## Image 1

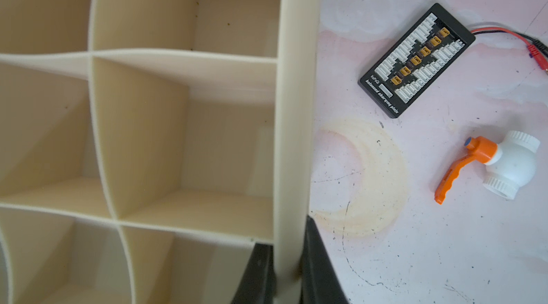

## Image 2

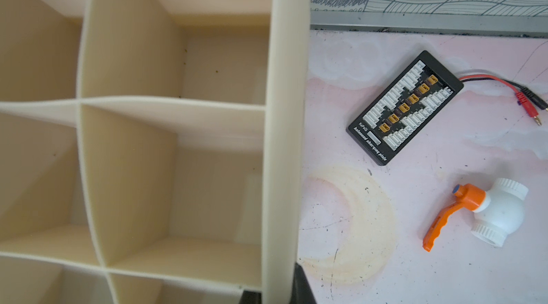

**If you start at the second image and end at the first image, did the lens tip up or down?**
Down.

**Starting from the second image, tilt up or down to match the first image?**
Down.

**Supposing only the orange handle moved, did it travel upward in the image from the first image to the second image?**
No.

